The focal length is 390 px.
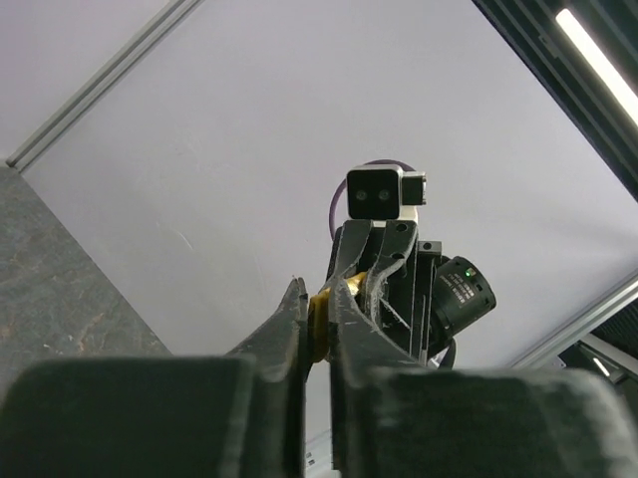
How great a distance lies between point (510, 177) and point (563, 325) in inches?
12.68

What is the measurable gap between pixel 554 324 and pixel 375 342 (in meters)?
0.86

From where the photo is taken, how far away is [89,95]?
80.5cm

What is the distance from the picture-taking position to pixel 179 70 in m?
0.81

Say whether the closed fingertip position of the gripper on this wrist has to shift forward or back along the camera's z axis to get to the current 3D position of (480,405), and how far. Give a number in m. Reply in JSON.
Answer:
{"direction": "back", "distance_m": 0.118}

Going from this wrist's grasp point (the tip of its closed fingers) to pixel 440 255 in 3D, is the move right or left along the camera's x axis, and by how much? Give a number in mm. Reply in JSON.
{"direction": "right", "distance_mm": 84}

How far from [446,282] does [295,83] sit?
61.1 centimetres

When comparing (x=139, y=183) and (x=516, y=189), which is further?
(x=139, y=183)

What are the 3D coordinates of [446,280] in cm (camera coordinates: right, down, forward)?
(10.1, 3.4, 32.6)

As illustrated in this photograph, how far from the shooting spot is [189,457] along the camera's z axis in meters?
0.03

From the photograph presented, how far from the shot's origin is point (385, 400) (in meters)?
0.03

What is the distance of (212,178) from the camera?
2.703ft

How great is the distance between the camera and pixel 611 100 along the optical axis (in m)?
1.96

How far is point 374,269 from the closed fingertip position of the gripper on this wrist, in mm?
76

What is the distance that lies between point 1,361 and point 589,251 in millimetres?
1004

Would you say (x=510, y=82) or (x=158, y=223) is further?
(x=158, y=223)

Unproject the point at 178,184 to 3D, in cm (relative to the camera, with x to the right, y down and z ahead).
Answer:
(-31.1, -11.8, 82.9)

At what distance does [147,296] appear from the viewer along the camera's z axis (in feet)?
2.77

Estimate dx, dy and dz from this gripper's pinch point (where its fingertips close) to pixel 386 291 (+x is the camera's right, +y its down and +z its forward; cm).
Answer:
(4.0, 1.2, 9.1)

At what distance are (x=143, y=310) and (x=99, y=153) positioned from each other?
0.35m

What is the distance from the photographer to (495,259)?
31.21 inches

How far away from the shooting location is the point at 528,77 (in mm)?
758

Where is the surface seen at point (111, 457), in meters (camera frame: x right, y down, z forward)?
(-0.016, 0.016, 0.029)

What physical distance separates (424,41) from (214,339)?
75.4 cm

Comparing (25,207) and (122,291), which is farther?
(122,291)
